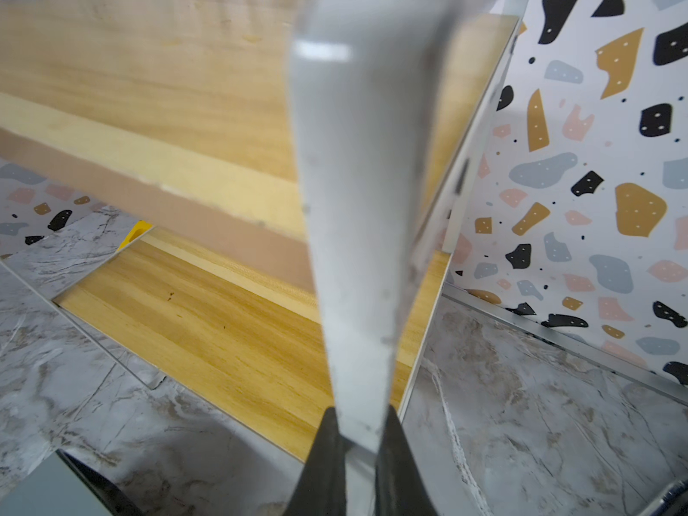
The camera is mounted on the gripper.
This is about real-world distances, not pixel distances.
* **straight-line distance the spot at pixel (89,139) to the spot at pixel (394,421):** 10.7 cm
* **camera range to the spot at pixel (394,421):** 8.4 cm
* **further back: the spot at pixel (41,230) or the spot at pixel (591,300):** the spot at pixel (41,230)
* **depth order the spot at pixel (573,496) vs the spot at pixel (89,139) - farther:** the spot at pixel (573,496)
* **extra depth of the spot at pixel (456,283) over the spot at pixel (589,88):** 22.0 cm
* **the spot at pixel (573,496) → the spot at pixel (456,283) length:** 27.3 cm
